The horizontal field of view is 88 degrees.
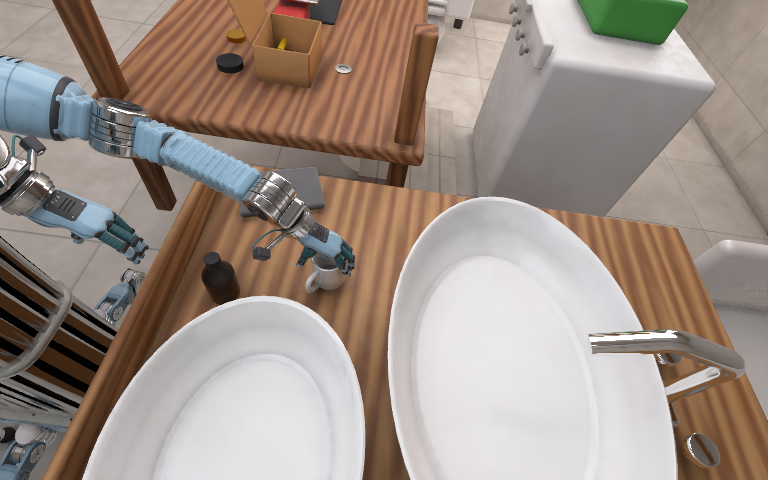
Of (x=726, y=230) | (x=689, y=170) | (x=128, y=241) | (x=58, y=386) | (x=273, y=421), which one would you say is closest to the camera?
(x=128, y=241)

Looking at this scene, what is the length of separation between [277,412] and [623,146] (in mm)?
1725

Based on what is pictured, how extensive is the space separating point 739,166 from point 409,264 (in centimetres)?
284.8

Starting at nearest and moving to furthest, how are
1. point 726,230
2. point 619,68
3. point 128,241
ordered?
1. point 128,241
2. point 619,68
3. point 726,230

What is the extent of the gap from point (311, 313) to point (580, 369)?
21.62 inches

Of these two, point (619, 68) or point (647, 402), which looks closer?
point (647, 402)

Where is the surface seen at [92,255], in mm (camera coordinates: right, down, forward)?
(-1227, 65, 1684)

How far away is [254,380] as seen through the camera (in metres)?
0.713

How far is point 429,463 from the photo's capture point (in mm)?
663

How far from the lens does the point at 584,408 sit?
0.757 metres

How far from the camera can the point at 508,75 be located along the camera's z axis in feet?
6.259

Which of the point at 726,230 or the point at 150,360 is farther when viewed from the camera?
the point at 726,230

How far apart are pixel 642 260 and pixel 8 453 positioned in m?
1.713

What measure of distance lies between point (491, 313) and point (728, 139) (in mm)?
2818

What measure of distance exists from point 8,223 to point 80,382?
1.182m

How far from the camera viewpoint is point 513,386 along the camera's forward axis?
0.765 m

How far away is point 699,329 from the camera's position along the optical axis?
0.917m

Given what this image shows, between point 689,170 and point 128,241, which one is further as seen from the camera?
point 689,170

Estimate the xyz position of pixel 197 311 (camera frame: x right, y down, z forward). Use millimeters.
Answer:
(-370, 142, 794)

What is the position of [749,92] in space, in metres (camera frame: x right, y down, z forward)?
(2.305, -0.930, 2.522)

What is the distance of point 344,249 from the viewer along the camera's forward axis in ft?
2.544

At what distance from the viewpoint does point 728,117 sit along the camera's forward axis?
2.649m

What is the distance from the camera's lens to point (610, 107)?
156.6 centimetres
